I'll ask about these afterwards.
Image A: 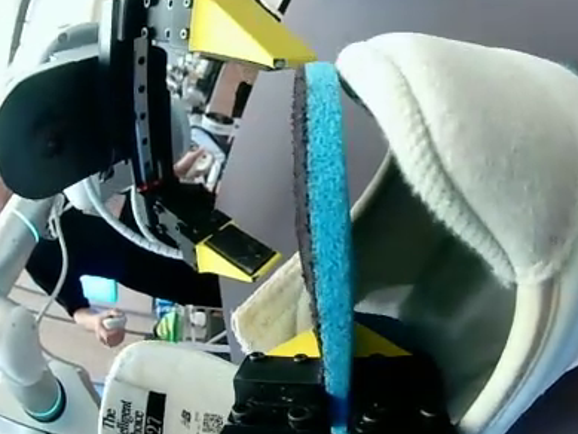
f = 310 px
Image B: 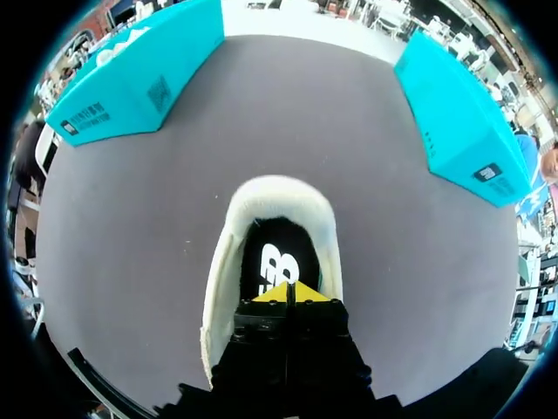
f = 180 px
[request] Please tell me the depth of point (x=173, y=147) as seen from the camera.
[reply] The camera is separated from point (x=173, y=147) by 18.8 centimetres.
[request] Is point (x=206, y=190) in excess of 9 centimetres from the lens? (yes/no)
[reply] yes
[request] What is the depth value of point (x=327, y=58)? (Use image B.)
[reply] Point (x=327, y=58) has a depth from the camera of 26.0 centimetres.
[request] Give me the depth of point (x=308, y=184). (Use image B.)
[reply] The distance between the camera and point (x=308, y=184) comes out to 19.4 centimetres.
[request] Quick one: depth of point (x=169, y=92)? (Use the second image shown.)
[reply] The z-distance from the camera to point (x=169, y=92) is 18.0 centimetres.
